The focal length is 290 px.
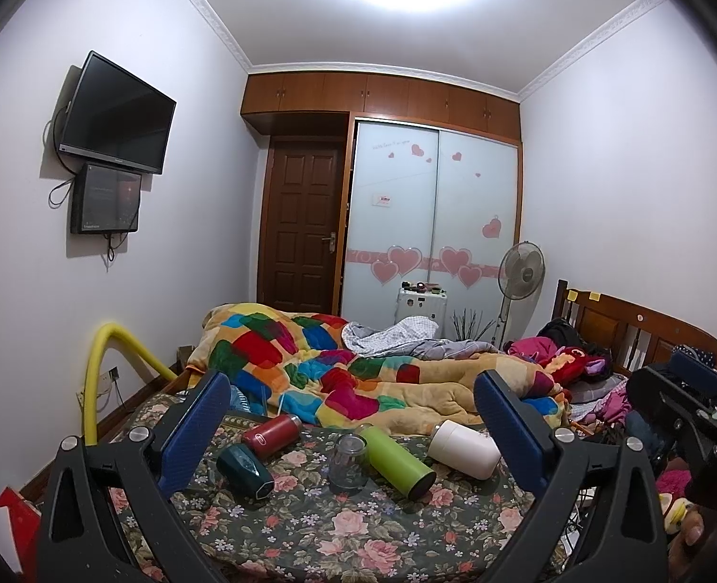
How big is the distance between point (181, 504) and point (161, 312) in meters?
1.490

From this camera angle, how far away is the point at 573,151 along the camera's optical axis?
55.26 inches

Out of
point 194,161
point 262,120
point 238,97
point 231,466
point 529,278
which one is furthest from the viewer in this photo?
point 262,120

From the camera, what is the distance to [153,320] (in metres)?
1.418

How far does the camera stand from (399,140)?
87.03 inches

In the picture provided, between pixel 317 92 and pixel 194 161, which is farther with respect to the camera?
pixel 317 92

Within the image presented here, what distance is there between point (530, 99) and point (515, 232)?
127.2 centimetres

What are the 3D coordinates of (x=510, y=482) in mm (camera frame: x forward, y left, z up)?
(420, -297, -371)

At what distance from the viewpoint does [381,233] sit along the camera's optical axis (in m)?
2.361

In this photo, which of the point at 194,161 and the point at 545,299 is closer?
the point at 194,161

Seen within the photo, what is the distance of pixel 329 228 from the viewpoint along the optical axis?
9.657 ft

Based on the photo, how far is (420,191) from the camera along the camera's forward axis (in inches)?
89.91

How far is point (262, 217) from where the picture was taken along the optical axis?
2.941 m

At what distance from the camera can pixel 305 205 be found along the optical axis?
9.551 feet

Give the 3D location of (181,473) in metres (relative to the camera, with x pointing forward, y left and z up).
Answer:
(0.064, 0.054, -0.056)

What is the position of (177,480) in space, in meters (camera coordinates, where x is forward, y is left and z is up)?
(0.061, 0.053, -0.057)

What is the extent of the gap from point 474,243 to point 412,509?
227.7 cm

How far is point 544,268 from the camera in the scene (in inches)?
73.28

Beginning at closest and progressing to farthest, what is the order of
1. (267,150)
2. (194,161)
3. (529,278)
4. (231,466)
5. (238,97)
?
(231,466)
(194,161)
(529,278)
(238,97)
(267,150)

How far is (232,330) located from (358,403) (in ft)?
1.723

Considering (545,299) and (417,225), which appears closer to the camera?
(545,299)

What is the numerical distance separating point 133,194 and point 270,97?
5.558 ft

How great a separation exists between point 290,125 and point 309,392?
8.385 ft
